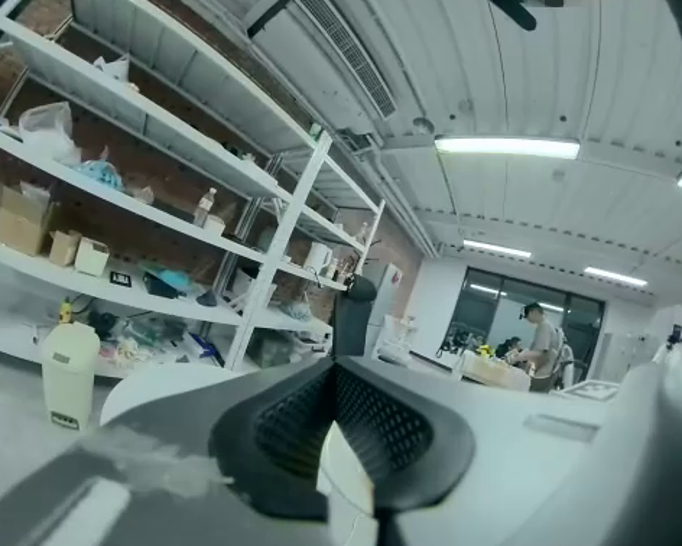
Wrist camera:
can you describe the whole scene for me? it's a bright indoor space with a pale ceiling, long strip lights and tall white shelves against a brick wall, holding boxes, bags and a bottle. a person in a cap stands by a table near some dark windows at the back. up close there's a dark piece with a mesh-like texture over a white surface.
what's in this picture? a fisheye view of a workshop-like room with white shelves full of odds and ends on the left and a person standing at a table in the background.
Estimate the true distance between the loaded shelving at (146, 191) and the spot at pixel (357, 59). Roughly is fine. approximately 67 inches
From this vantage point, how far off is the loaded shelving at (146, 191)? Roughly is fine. approximately 34 inches
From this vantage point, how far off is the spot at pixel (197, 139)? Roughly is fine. approximately 30 inches
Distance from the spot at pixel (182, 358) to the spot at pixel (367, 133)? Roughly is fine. approximately 97 inches
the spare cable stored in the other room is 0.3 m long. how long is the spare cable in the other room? 0.3 m
